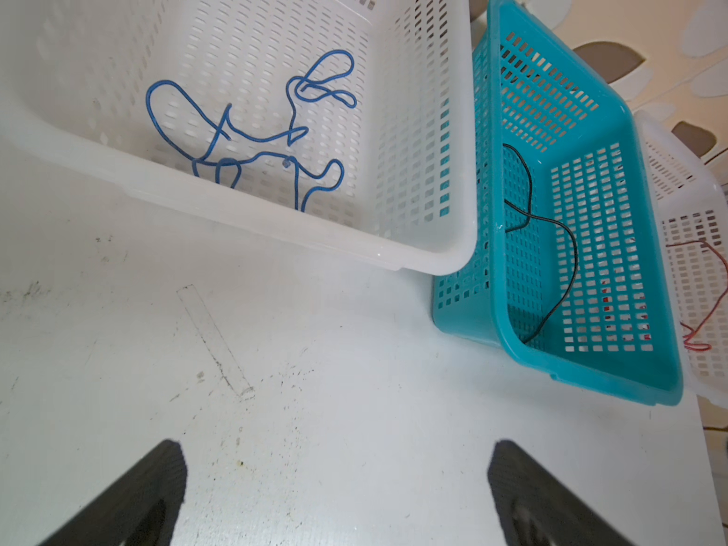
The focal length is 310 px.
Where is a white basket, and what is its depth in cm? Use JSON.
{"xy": [66, 63], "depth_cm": 15.4}
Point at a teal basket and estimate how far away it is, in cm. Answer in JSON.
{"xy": [550, 110], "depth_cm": 40.8}
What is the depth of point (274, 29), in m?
0.310
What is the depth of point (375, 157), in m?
0.315
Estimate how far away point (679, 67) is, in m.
0.435
